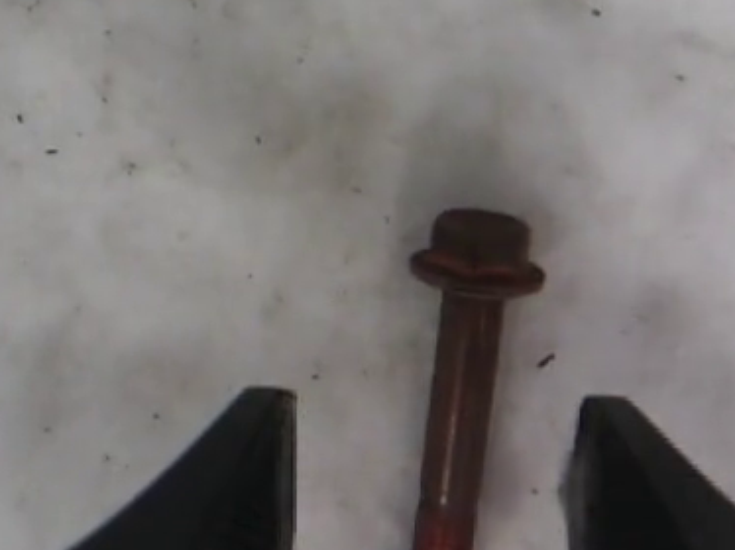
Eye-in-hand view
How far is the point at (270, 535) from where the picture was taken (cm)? 10.8 cm
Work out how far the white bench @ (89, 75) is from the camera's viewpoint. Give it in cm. 16.8 cm
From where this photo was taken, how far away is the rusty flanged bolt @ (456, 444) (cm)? 15.2 cm
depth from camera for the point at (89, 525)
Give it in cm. 18.4 cm
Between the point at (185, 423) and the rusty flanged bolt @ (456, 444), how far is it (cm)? 5.1 cm
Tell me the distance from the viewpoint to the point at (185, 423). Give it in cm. 17.5 cm
